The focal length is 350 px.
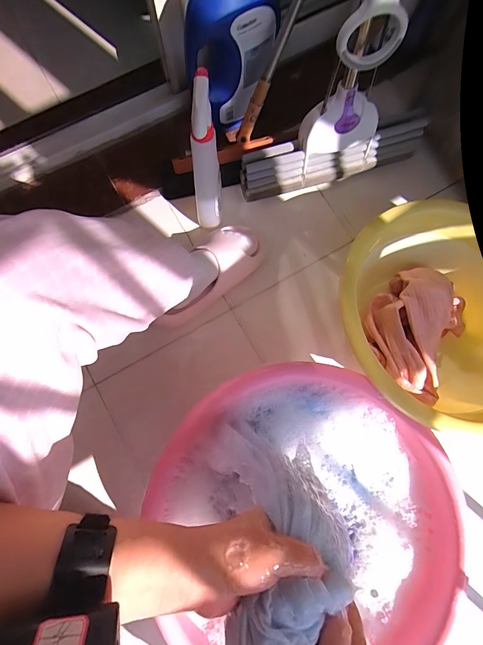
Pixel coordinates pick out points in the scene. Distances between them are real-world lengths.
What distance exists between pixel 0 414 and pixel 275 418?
37.4 centimetres

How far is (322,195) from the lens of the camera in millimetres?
751

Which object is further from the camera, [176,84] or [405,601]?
[176,84]

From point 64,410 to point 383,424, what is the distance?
1.460 feet

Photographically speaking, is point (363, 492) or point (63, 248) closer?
point (63, 248)

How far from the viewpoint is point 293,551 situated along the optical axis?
0.871ft

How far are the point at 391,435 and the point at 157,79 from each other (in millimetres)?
830

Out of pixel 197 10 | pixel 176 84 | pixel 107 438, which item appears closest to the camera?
pixel 197 10

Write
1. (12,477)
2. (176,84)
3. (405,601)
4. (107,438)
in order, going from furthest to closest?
(176,84), (107,438), (405,601), (12,477)

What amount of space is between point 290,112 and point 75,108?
1.559ft

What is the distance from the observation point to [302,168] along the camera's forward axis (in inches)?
27.06

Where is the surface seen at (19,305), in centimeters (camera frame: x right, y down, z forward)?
(-14.9, -1.2, 23.4)

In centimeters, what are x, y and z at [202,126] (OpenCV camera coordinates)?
(-5.1, -25.6, 45.5)

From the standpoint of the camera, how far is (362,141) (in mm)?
662

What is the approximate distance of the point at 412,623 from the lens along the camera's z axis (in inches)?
18.24

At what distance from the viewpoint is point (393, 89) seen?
2.522 feet

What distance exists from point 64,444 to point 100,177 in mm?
588

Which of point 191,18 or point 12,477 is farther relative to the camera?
point 191,18

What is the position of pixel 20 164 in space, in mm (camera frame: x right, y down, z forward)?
(-459, -327, 722)

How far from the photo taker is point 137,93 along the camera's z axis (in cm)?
73.9

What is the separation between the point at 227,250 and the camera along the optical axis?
650 mm

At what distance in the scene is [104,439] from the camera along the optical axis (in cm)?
65.5

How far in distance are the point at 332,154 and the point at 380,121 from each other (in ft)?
0.34
